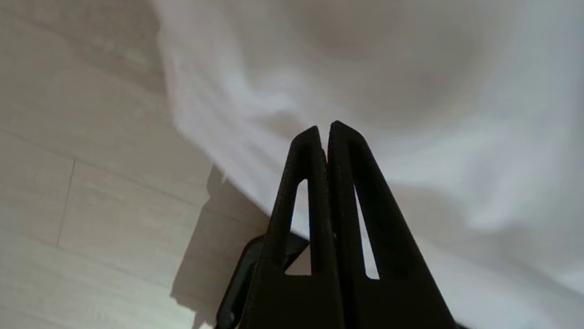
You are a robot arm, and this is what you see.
**How far back is the surface at (1, 315) relative to the surface at (230, 193), as seen by the camera? Answer in m.**
It's 0.153 meters farther away.

**How far from the camera would you say the surface at (107, 137) is? Answer in m.**
Somewhere near 0.725 meters.

**The surface at (184, 227) — depth? Answer in m.**
The depth is 0.795 meters.

**Find the depth of the surface at (11, 181). Answer in m.**
I'd say 0.771 meters.

**does the surface at (202, 195) sit further than 0.3 meters away from the lens**
Yes

**How far does the camera sit from the surface at (133, 239)? Answer in m.**
It's roughly 0.812 meters from the lens.

